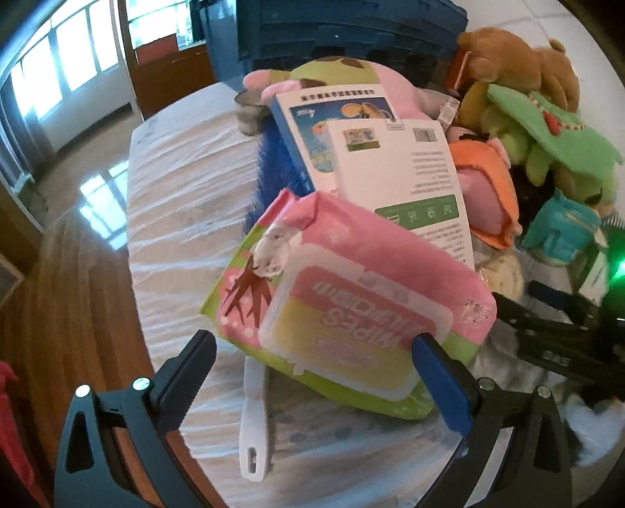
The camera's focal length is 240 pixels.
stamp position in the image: can't see any stamp
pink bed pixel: not visible
